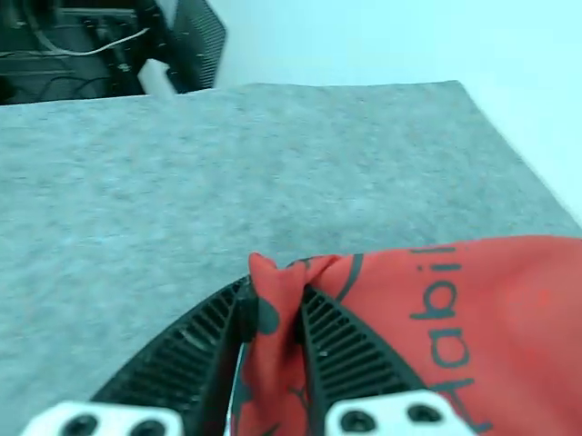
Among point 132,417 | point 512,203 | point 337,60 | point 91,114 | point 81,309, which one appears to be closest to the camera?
point 132,417

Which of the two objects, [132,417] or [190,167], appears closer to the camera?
[132,417]

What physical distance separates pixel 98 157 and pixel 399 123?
304 millimetres

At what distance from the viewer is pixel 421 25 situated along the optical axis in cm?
58.1

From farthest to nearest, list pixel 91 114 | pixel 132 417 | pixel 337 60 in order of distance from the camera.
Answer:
pixel 337 60 > pixel 91 114 > pixel 132 417

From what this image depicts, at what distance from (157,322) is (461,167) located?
0.346 metres

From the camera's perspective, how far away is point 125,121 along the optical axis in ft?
1.072

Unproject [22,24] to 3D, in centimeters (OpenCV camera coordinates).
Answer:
(-78.7, -57.8, 125.6)

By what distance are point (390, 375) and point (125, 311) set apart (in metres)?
0.195

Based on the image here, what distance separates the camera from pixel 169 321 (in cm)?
25.0

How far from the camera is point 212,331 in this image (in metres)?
0.105

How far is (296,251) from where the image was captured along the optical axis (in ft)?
1.015

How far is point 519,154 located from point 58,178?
483mm

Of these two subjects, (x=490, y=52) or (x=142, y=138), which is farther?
(x=490, y=52)

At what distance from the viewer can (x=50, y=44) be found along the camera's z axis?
124.7 centimetres

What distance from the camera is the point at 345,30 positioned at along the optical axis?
0.704m

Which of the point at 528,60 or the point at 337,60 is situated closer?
the point at 528,60

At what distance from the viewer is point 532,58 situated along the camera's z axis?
472mm

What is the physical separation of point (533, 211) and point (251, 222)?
0.314m

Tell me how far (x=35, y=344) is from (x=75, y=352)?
0.021 meters

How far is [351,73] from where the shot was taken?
0.708 metres

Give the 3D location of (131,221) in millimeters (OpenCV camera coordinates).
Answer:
(-101, 5, 280)

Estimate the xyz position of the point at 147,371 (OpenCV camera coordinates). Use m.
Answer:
(-0.028, 0.034, 0.089)
